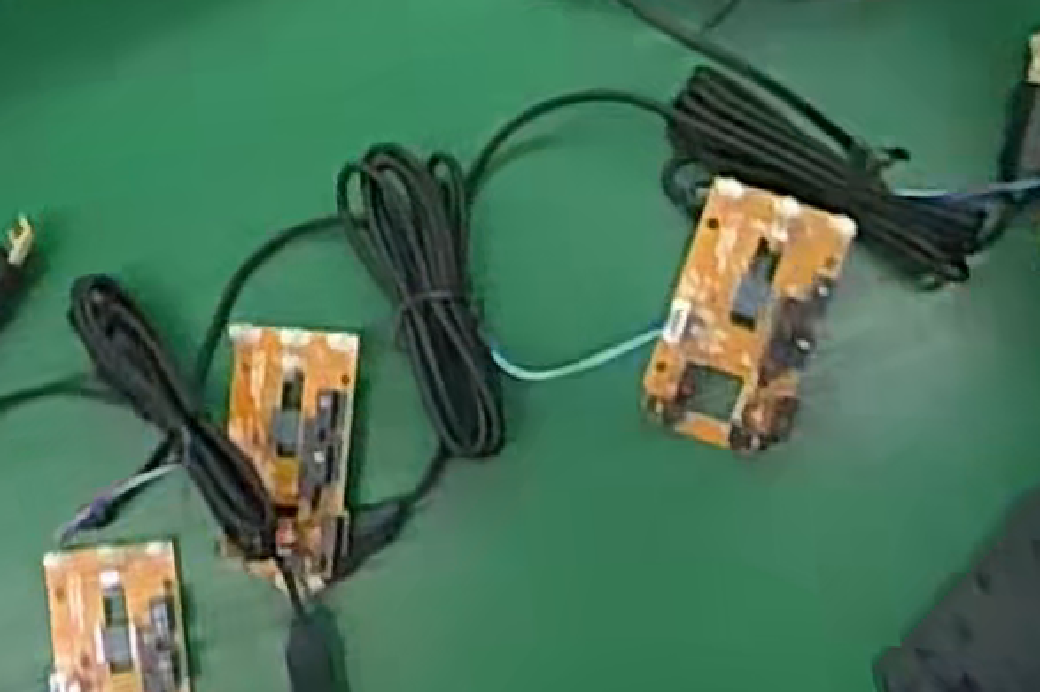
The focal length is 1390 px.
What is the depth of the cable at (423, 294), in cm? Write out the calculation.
Edges: (391, 143), (450, 456)
Physical size ≈ 9.9 cm
Size in pixels = sqrt((450 - 391)^2 + (456 - 143)^2) = 319 px
Depth = focal length * physical size / size in pixels = 1390 * 9.9 / 319 = 43.1 cm
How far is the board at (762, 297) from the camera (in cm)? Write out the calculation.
Edges: (788, 196), (704, 444)
Physical size ≈ 8.0 cm
Size in pixels = sqrt((788 - 704)^2 + (444 - 196)^2) = 262 px
Depth = focal length * physical size / size in pixels = 1390 * 8.0 / 262 = 42.4 cm
